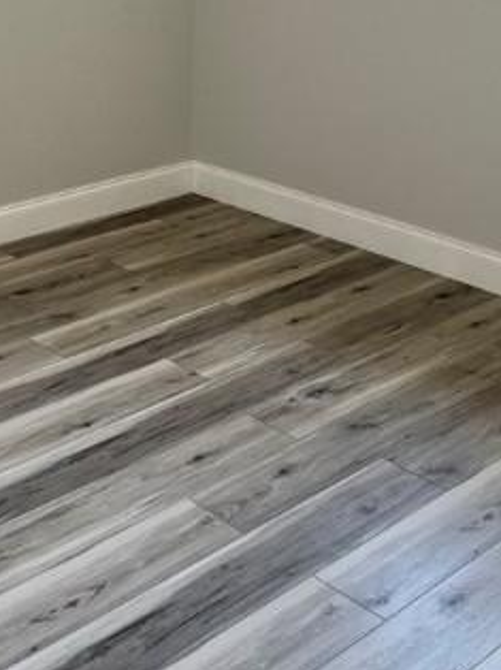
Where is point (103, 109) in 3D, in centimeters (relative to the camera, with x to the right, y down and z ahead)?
(-52, -80, 394)

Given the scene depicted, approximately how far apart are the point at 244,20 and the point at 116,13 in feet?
1.52

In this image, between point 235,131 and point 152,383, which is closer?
point 152,383

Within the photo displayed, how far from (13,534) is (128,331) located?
98 centimetres

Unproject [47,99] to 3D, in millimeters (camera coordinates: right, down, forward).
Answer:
(-690, -799, 3734)

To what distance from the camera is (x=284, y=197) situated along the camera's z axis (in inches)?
159

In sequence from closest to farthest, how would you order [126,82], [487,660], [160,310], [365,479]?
[487,660], [365,479], [160,310], [126,82]

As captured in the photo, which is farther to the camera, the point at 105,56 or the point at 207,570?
the point at 105,56

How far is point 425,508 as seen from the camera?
98.5 inches

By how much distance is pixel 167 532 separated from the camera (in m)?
2.36

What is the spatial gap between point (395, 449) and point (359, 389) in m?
0.28

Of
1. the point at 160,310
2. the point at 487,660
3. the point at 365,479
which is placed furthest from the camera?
the point at 160,310

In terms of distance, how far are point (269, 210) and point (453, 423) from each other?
151 cm

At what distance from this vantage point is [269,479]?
2561mm

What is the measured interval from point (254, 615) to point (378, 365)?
42.4 inches

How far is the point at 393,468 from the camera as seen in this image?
2638mm

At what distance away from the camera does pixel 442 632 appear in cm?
216

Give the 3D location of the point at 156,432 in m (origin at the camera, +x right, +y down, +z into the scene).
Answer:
(-0.22, 0.22, 2.71)

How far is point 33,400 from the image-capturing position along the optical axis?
2813 mm

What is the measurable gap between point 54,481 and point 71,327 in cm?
78

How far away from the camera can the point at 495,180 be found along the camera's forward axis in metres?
3.43

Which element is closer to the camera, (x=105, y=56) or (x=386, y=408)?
(x=386, y=408)

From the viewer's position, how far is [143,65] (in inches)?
158
